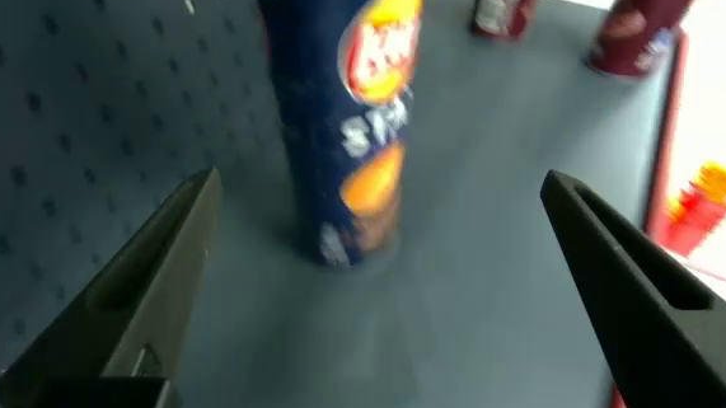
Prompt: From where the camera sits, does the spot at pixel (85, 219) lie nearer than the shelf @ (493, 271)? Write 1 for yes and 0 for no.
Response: 1

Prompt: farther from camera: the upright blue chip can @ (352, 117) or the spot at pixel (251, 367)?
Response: The spot at pixel (251, 367).

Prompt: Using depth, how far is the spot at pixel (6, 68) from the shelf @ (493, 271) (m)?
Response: 0.282 m.

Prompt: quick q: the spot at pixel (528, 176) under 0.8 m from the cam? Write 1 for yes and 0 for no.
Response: 1

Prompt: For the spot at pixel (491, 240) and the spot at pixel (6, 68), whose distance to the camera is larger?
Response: The spot at pixel (491, 240).

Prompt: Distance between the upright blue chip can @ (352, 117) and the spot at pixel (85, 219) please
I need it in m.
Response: 0.173 m.

